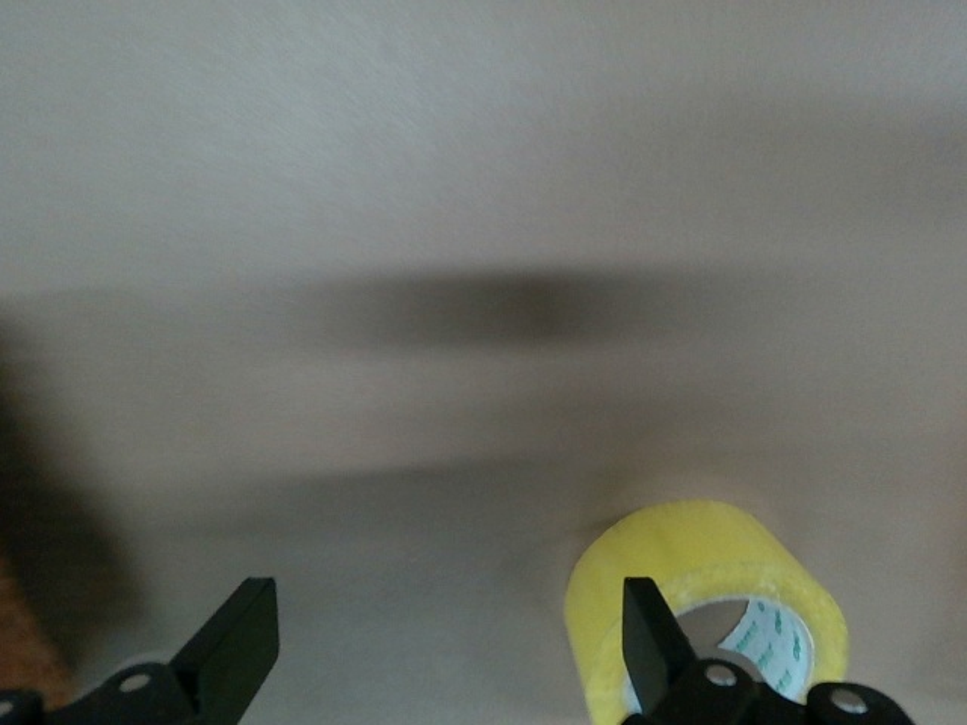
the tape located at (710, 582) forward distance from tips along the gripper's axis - 5.2 centimetres
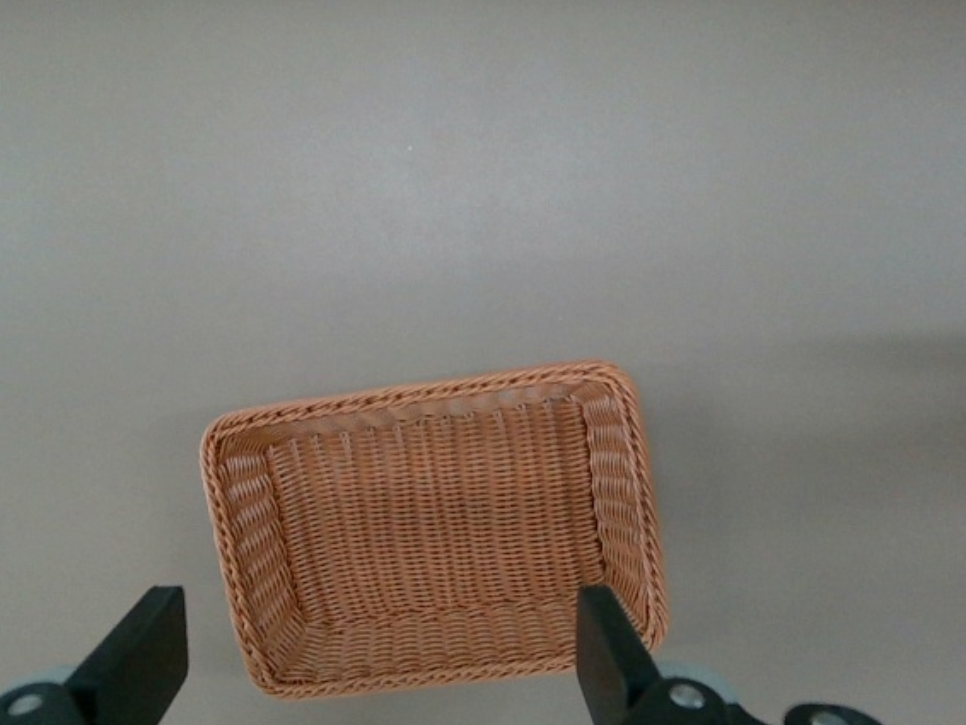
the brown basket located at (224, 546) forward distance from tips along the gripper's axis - 35.0 centimetres
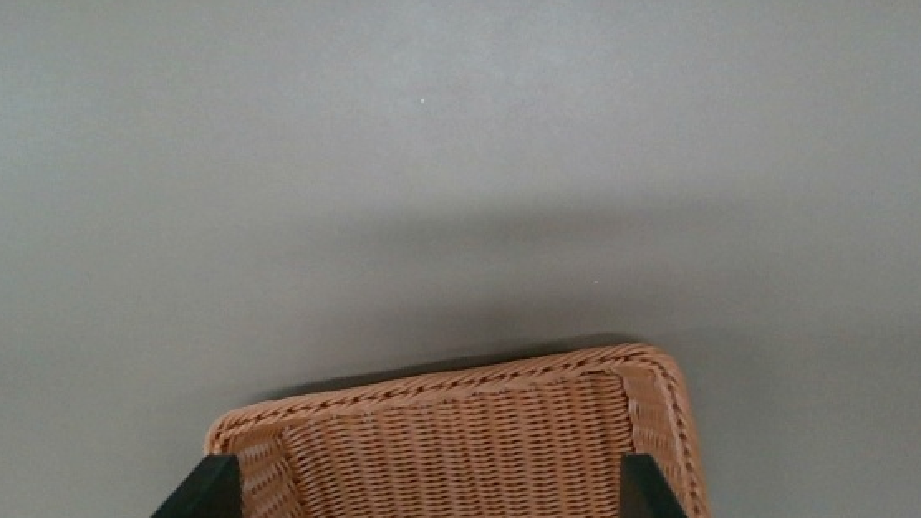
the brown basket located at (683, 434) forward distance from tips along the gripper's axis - 26.6 centimetres
